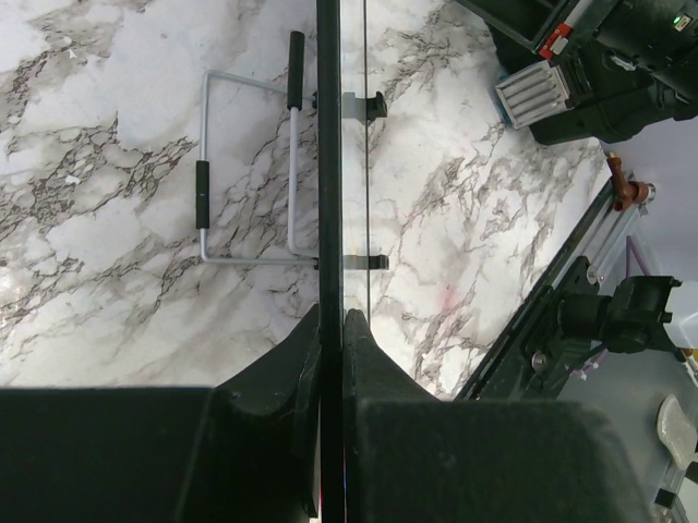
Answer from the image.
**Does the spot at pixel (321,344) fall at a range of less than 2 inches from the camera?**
No.

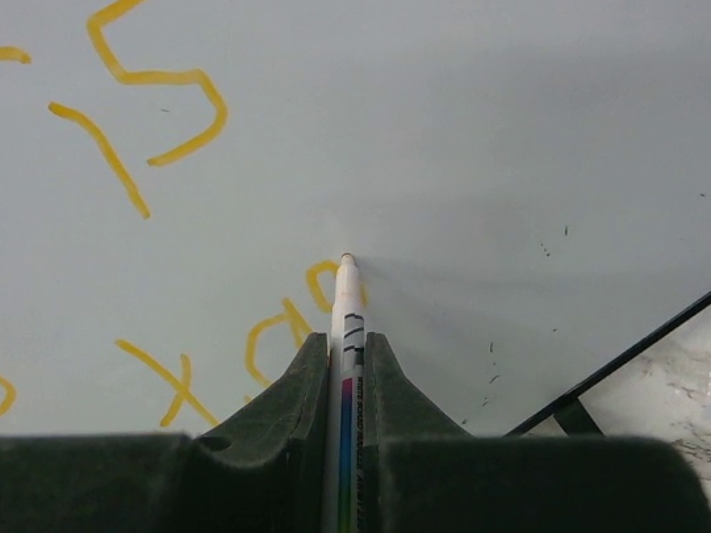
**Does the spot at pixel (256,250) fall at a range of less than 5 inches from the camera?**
No.

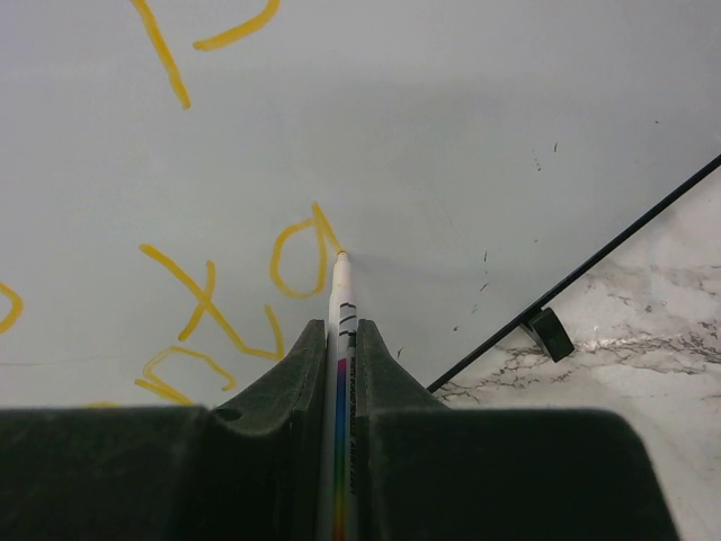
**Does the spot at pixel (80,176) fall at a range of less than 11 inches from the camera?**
Yes.

